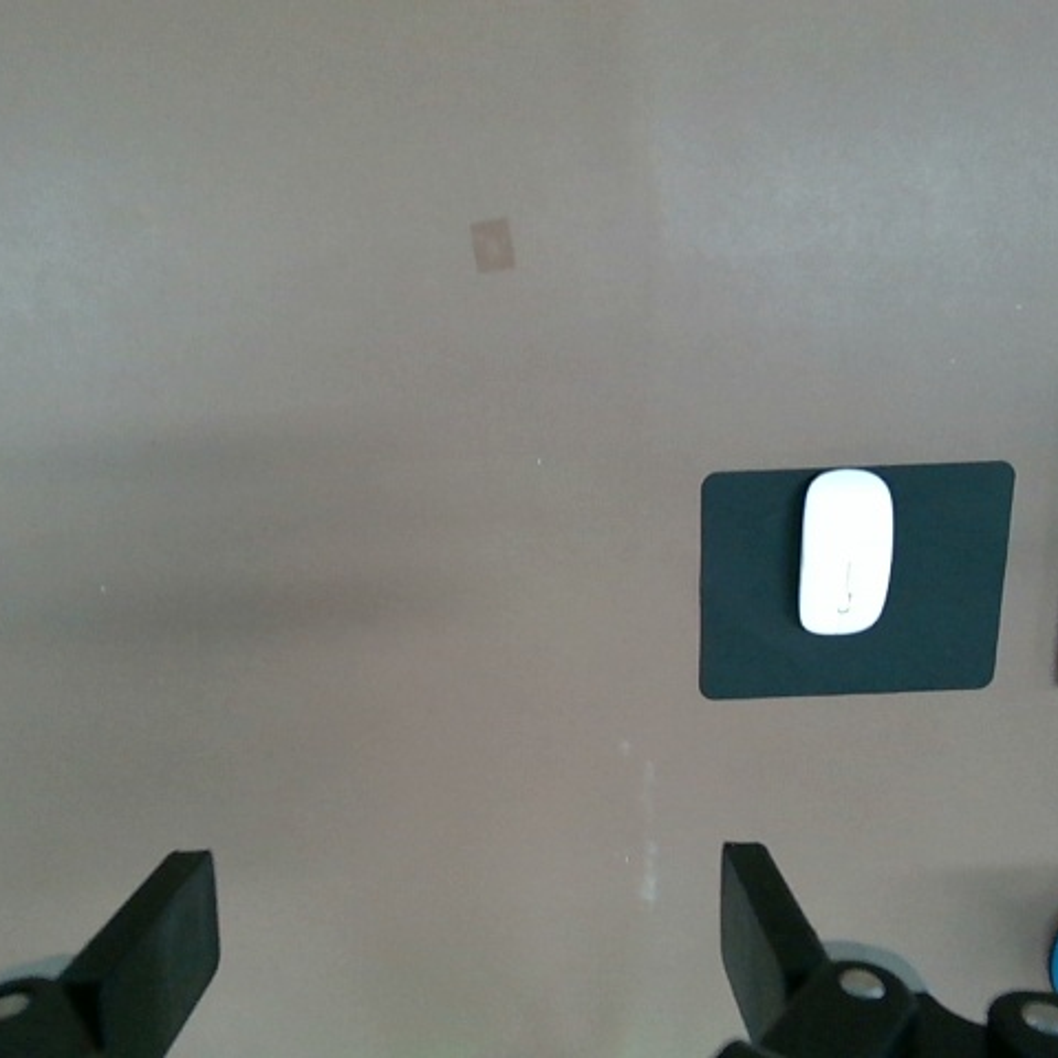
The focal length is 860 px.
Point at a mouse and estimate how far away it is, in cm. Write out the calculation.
Location: (845, 554)
Edge pixels: (842, 634), (850, 471)
Apparent size = sqrt((850 - 842)^2 + (634 - 471)^2) = 163 px
True size ≈ 11.1 cm
Distance from the camera = focal length * true size / apparent size = 860 * 11.1 / 163 = 58.6 cm
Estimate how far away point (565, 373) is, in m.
0.545
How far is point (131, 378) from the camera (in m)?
0.545
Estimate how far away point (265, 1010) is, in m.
0.666
